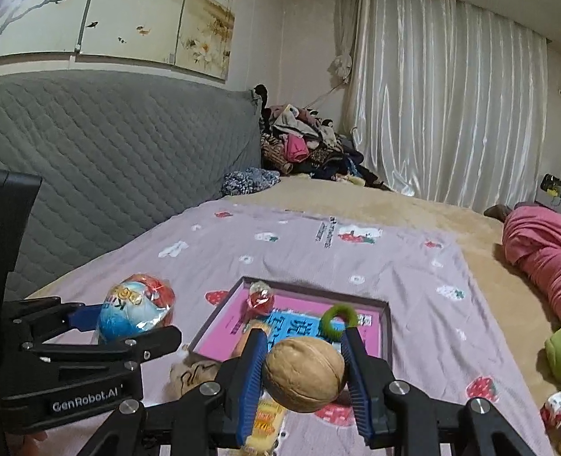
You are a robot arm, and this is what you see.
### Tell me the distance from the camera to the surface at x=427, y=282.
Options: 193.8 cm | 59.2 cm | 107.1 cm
59.2 cm

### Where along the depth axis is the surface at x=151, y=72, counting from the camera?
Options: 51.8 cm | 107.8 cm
107.8 cm

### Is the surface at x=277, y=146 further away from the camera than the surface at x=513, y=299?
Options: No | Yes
Yes

